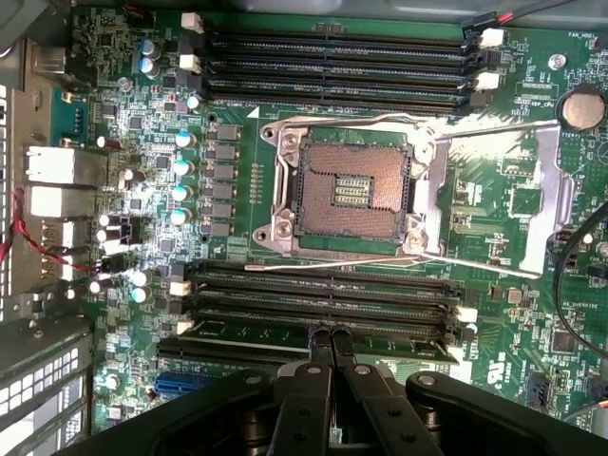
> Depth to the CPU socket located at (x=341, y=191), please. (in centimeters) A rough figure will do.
20
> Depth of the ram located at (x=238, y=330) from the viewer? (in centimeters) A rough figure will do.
19
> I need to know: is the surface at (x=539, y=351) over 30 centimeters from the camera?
No
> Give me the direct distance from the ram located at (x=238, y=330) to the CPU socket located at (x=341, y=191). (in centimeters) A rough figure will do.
9
